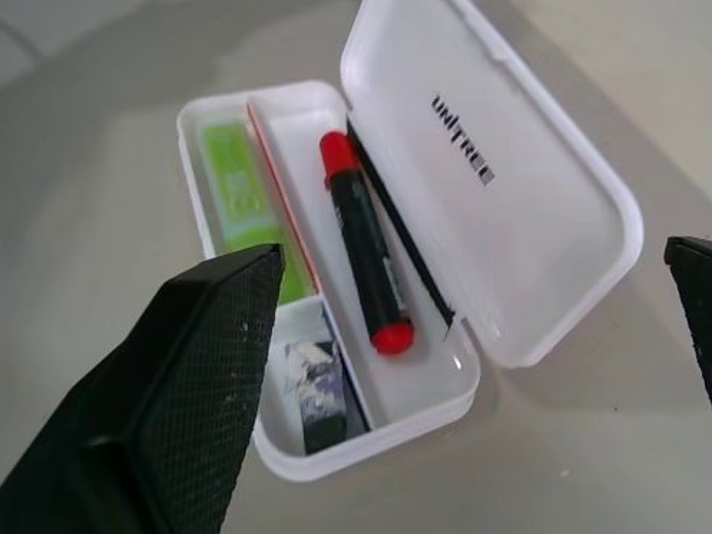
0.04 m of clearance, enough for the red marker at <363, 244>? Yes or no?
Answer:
yes
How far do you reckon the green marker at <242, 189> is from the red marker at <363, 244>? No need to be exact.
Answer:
around 0.06 m
